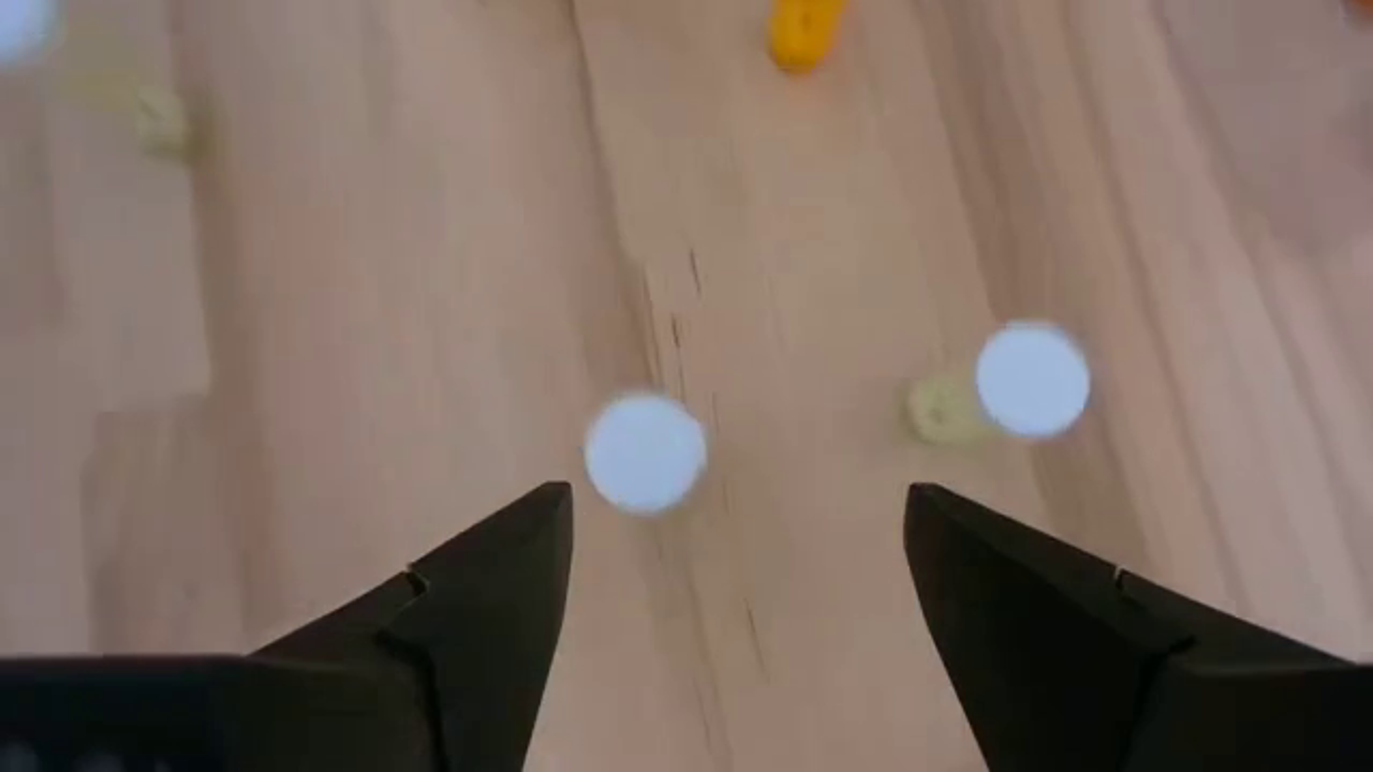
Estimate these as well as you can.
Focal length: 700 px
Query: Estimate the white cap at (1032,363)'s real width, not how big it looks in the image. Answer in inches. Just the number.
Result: 1.0
